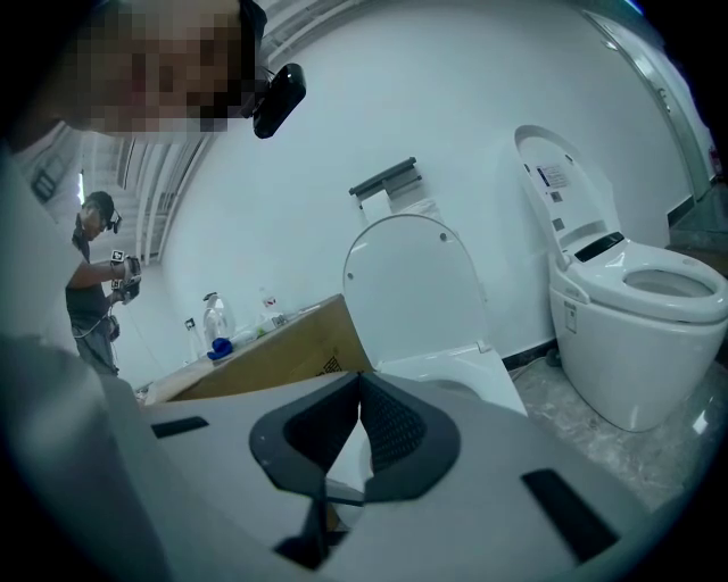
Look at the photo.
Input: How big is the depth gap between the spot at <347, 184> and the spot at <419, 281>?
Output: 30.4 cm
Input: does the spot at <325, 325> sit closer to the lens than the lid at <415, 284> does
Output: no
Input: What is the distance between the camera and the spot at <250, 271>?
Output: 108.6 cm
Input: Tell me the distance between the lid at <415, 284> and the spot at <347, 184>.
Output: 60.0 cm
